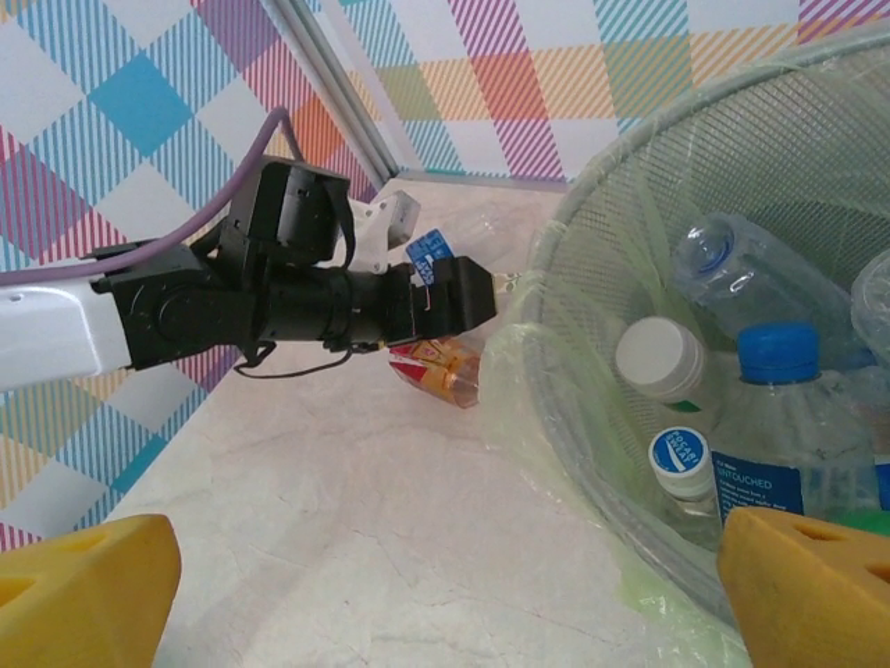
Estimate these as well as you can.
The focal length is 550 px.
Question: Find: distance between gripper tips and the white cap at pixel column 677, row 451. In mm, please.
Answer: 225 millimeters

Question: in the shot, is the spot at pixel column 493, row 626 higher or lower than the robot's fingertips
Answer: lower

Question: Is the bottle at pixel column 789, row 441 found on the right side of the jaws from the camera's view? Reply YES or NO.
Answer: YES

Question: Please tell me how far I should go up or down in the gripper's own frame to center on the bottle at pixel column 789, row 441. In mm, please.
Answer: 76 millimeters down

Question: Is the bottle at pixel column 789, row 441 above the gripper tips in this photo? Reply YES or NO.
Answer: YES

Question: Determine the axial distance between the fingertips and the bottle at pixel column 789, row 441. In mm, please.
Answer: 128 millimeters

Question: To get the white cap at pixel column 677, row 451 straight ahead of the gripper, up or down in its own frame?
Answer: down

